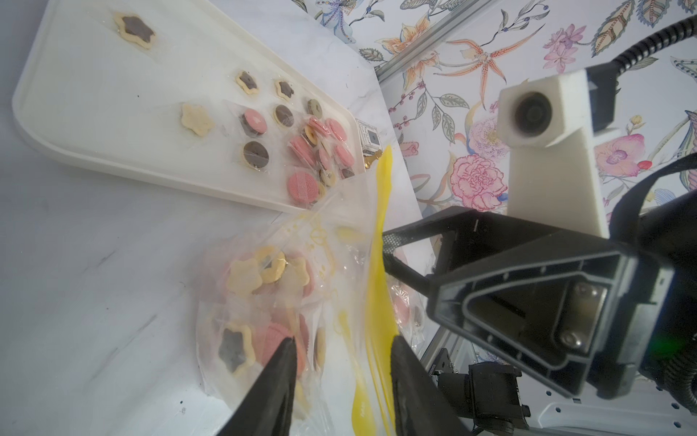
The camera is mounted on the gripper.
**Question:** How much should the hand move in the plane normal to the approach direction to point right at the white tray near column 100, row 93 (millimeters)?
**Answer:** Left by 195 mm / up by 80 mm

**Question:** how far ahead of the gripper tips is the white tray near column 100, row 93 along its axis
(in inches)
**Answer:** 6 in

